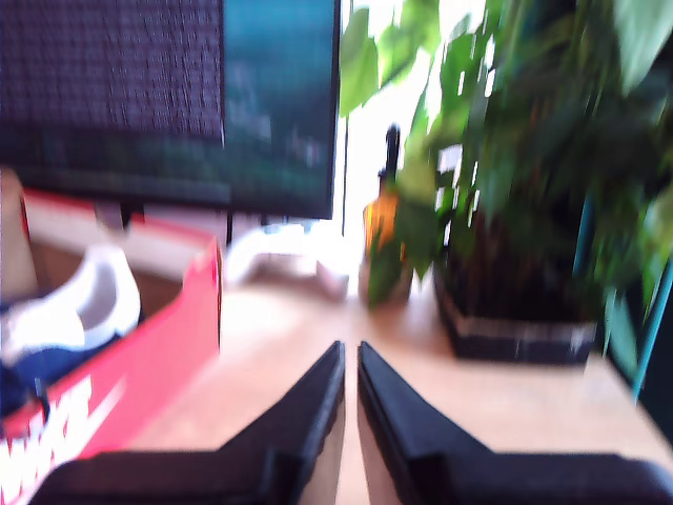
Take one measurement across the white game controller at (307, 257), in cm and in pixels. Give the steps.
Physical span: about 14.5 cm
Opposite edges: (231, 247), (350, 263)
Apparent span = sqrt((350 - 231)^2 + (263 - 247)^2) = 120 px
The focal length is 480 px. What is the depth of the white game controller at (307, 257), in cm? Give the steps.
Distance = focal length * physical span / apparent span = 480 * 14.5 / 120 = 58.0 cm
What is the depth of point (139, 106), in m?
0.441
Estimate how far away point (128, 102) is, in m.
0.443
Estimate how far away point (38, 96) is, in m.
0.460
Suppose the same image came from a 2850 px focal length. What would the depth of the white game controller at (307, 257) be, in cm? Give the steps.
Distance = focal length * physical span / apparent span = 2850 * 14.5 / 120 = 344.4 cm
